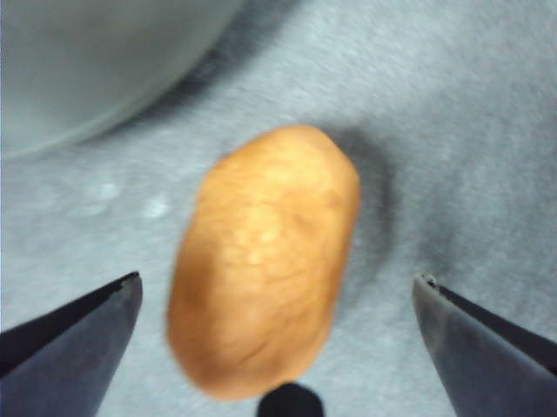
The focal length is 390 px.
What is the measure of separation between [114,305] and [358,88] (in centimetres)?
12.2

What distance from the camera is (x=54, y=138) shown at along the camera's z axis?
146mm

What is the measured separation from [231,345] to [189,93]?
116mm

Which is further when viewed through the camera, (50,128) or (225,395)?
(50,128)

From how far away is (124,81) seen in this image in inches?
5.35

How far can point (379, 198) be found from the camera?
6.23 inches

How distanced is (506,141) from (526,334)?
0.09m

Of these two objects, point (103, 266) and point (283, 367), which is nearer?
point (283, 367)

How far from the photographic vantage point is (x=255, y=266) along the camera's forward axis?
0.11 m

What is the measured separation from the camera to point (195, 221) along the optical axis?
12.3cm

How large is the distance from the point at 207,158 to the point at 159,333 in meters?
0.08

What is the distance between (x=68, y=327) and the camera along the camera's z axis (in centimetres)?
9.0

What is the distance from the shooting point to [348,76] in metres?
0.17

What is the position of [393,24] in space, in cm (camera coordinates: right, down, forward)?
(4.5, -7.6, 16.4)

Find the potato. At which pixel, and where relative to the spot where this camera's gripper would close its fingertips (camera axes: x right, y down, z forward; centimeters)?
(265, 255), offset (-0.5, -1.2, -2.3)

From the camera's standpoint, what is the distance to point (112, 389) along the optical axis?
17.0 centimetres

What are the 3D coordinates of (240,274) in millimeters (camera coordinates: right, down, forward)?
(-13, 19, 111)

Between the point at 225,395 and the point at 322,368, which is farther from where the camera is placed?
the point at 322,368
